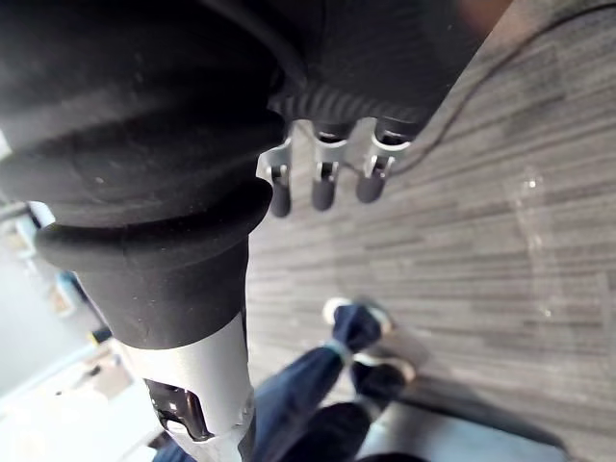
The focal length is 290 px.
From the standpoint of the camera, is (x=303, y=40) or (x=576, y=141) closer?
(x=303, y=40)

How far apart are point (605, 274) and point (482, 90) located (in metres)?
0.38

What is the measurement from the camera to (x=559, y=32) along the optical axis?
396 millimetres

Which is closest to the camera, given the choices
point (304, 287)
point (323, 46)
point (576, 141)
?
point (323, 46)

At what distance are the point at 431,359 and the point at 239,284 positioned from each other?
2.971ft

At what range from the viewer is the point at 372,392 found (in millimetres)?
867

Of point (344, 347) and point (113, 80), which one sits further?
point (344, 347)

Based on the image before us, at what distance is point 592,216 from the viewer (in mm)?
462

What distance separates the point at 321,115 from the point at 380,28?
0.03m

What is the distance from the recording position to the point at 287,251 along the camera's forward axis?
1.05 metres

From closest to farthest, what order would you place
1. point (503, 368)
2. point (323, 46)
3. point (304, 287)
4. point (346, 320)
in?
1. point (323, 46)
2. point (503, 368)
3. point (346, 320)
4. point (304, 287)

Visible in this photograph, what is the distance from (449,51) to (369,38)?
0.02 meters

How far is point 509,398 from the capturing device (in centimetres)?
71.0

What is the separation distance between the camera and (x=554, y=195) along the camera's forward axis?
0.48m

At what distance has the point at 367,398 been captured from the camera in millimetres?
859

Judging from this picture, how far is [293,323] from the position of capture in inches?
49.54

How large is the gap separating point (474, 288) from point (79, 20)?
0.75 meters

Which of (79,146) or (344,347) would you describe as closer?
(79,146)

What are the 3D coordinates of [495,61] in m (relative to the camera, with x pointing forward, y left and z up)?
(0.459, -0.316, 0.299)

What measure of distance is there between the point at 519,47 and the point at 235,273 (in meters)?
0.59

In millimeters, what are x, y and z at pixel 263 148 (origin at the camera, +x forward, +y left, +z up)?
(64, 8, 22)

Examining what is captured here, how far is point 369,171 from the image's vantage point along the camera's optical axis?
171 mm

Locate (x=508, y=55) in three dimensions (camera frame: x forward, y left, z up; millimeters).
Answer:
(445, -329, 300)
